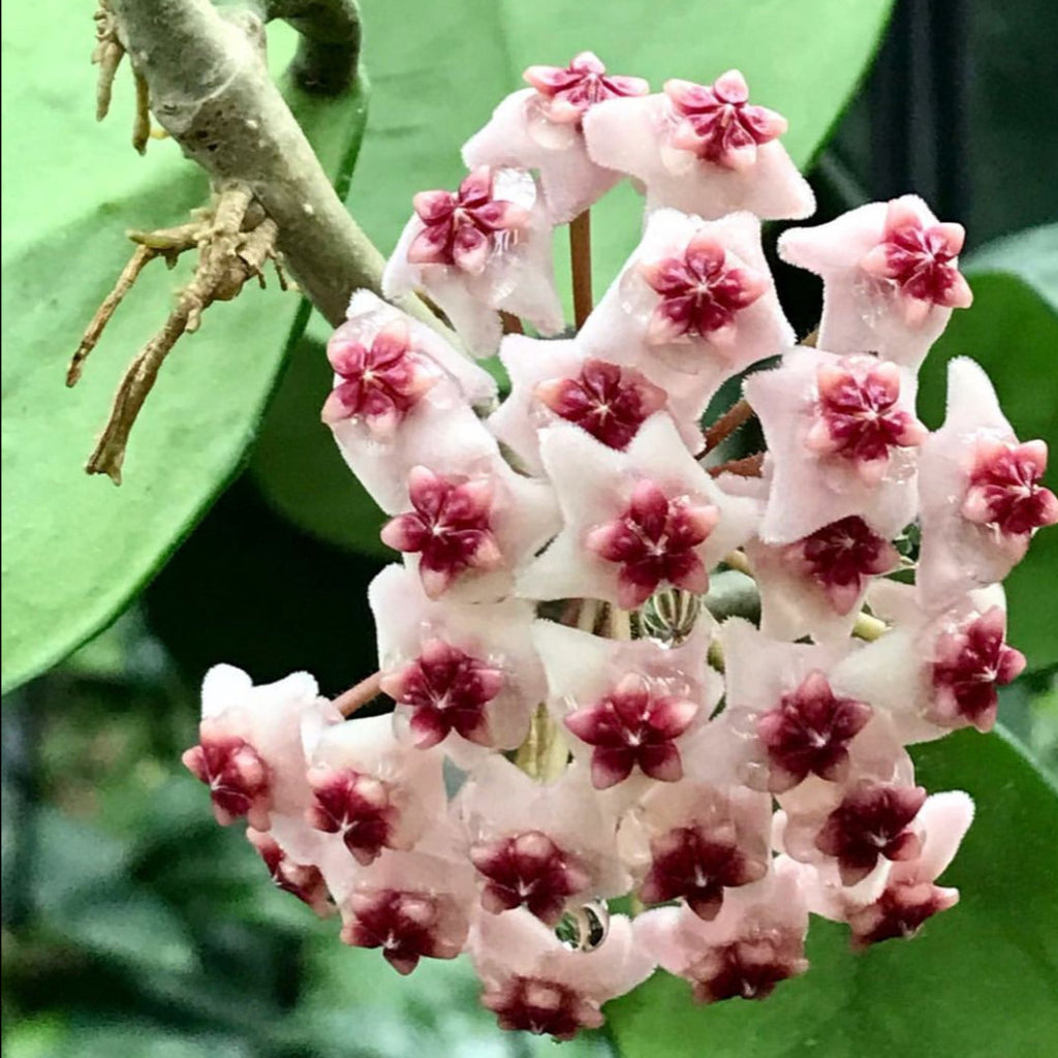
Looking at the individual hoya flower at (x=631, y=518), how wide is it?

0.6 inches.

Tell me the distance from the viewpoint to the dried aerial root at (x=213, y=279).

6.1 inches.

